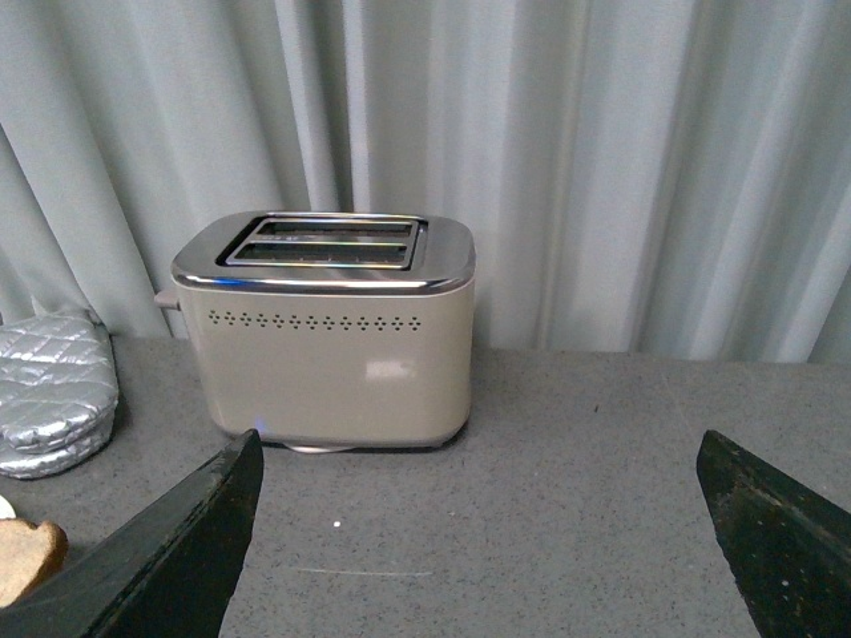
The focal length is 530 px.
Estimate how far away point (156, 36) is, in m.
0.49
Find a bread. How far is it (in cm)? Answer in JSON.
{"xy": [33, 550], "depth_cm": 35.8}
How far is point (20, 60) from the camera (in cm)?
49.1
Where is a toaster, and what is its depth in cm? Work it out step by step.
Location: (329, 319)
Endpoints: (188, 329), (471, 335)
Size in pixels = √((471 − 188)² + (335 − 329)²) = 283 px
Physical size ≈ 23.3 cm
Depth = focal length × physical size / size in pixels = 530 × 23.3 / 283 = 43.6 cm
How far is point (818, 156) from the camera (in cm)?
53.0
